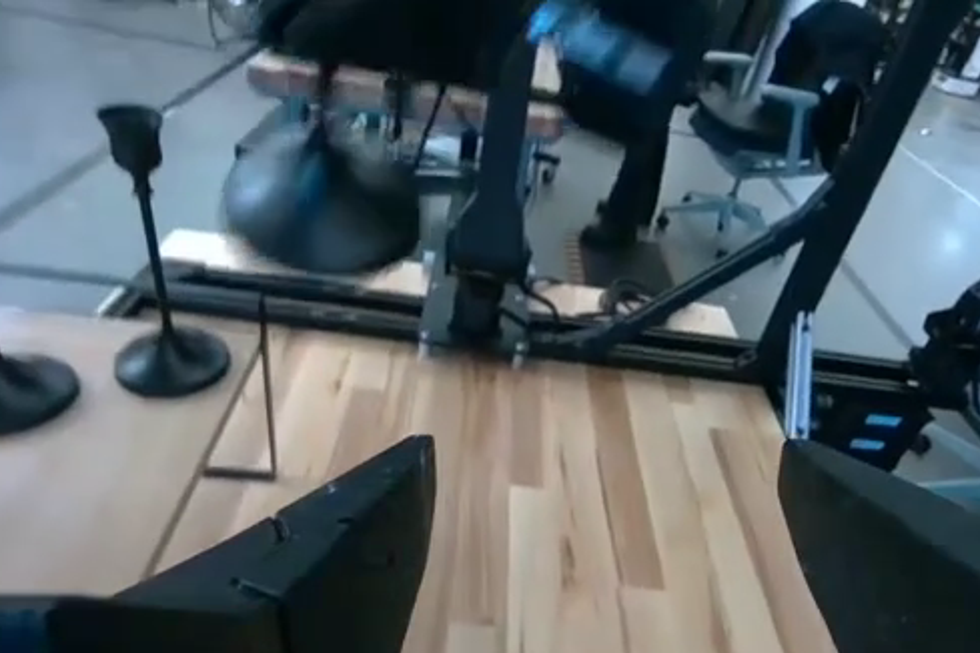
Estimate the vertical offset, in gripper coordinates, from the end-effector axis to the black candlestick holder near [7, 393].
Move the gripper 9 cm down.

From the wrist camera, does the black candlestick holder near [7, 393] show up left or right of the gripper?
Should be left.

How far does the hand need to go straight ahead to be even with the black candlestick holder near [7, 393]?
25 cm along the approach axis.

